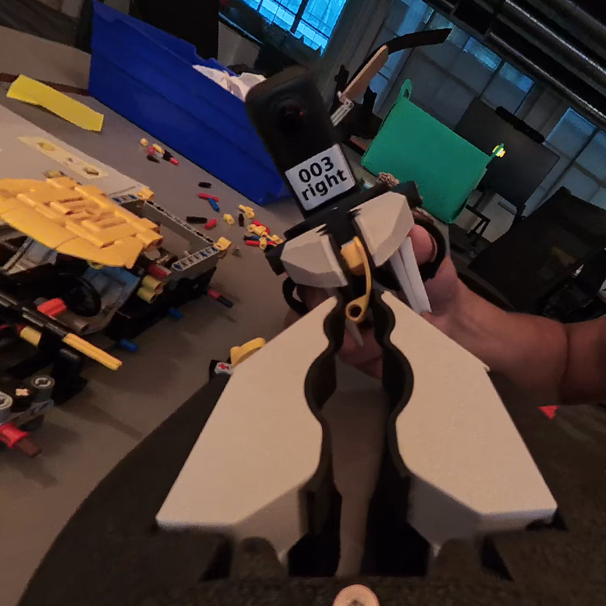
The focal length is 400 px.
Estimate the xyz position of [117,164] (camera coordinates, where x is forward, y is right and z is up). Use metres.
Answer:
(0.455, -0.180, 0.138)

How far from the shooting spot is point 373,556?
0.190 metres

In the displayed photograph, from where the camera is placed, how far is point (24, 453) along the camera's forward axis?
0.175 m

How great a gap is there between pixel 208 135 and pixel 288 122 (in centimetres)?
33.0

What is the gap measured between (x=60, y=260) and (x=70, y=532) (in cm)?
18.1

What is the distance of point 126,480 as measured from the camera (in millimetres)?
74

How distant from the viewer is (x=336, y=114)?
1648 mm

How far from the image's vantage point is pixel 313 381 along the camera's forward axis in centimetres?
9.4

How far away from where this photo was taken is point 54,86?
554mm

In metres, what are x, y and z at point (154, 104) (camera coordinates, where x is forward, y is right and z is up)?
(0.561, -0.177, 0.246)

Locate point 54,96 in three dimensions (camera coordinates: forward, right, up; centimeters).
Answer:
(51.3, -26.5, 22.5)

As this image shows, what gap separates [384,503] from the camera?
0.220 m

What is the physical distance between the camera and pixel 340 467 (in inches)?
9.35

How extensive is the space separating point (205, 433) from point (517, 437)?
0.201 feet

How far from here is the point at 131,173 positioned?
0.452 metres
